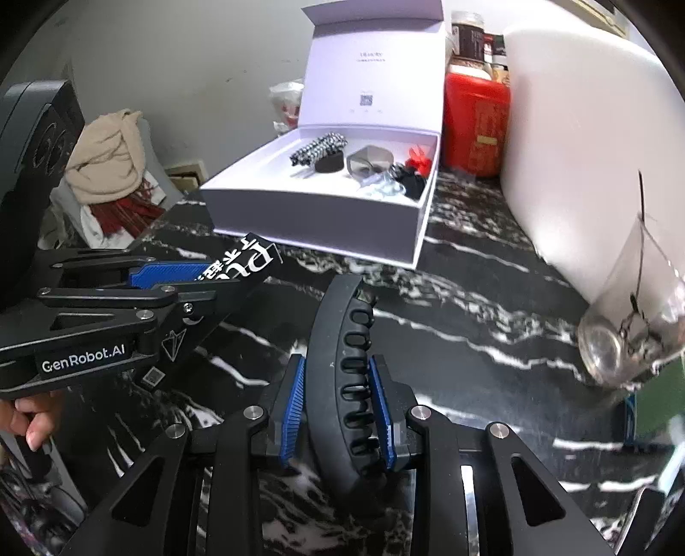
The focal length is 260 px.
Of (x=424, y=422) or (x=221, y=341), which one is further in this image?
(x=221, y=341)

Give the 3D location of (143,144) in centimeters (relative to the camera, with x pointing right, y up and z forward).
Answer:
(-69.6, 53.0, 63.9)

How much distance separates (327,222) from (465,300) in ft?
0.42

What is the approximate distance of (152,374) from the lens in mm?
115

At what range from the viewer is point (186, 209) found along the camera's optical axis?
339 mm

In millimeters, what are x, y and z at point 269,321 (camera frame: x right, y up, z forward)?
(-50, -22, 190)

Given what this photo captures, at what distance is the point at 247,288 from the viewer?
149 mm

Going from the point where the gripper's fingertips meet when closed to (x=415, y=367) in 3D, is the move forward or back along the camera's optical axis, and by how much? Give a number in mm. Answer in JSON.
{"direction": "forward", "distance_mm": 27}

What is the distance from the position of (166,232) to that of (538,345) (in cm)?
43.3

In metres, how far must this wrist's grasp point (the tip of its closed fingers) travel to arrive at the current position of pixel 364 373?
0.02

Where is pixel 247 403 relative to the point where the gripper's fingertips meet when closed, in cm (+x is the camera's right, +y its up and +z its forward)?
(-5.8, -3.3, 1.8)

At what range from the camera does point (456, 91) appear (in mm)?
251

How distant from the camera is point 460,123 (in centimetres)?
28.1

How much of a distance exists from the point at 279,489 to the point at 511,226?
1.054 feet

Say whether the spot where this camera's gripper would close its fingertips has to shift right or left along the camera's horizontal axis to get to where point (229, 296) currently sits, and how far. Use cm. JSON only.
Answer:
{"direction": "left", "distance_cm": 6.0}

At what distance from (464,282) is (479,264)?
0.03 meters

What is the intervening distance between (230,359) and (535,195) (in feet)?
1.06

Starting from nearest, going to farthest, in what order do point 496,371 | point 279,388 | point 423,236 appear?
1. point 279,388
2. point 496,371
3. point 423,236

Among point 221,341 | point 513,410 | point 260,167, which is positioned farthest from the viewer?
point 260,167

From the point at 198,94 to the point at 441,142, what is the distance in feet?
2.63

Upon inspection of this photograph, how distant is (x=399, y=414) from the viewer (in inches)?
3.06

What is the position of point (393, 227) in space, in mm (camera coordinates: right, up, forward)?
(42, 49, 190)

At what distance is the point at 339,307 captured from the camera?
12.7 centimetres

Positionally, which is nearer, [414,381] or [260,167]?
[414,381]

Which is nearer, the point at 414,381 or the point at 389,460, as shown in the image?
the point at 389,460

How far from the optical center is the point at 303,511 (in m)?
0.10

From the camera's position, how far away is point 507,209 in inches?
10.56
